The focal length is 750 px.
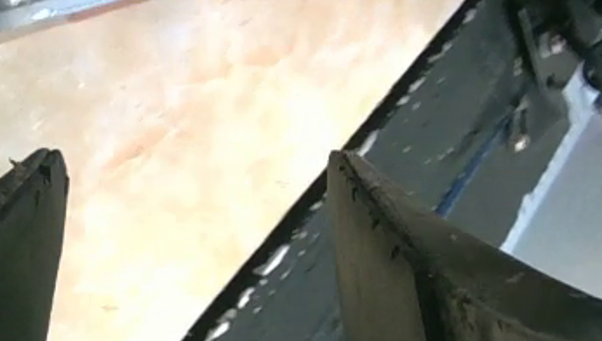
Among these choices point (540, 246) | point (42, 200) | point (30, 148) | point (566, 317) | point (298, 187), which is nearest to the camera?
point (566, 317)

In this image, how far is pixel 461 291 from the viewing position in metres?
0.09

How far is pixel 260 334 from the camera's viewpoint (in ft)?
0.93

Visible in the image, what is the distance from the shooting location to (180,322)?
0.25 metres

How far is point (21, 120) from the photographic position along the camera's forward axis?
7.66 inches

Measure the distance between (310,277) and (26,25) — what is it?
158 millimetres

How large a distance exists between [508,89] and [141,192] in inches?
9.04

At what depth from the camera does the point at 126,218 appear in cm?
22.8

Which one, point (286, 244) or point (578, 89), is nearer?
point (286, 244)

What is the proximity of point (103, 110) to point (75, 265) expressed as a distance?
0.150 ft

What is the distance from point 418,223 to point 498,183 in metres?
0.29

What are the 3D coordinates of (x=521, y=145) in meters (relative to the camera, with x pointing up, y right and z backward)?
(0.014, 0.109, -0.400)

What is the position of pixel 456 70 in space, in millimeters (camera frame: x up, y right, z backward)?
(47, 71, -357)

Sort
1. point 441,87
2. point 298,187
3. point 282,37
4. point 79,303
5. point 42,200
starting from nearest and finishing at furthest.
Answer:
point 42,200 → point 79,303 → point 282,37 → point 298,187 → point 441,87

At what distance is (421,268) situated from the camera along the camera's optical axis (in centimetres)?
9.5

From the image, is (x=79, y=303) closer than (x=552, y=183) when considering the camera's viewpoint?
Yes

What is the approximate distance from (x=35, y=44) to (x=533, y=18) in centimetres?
27.6

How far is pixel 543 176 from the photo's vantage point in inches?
17.04

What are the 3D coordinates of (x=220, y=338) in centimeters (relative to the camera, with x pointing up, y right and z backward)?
(-5.7, -2.9, -26.6)

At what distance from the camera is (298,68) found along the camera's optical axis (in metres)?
0.28

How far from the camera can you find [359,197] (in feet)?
0.41

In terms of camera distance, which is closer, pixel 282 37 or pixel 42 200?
pixel 42 200

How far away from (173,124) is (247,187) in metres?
0.04
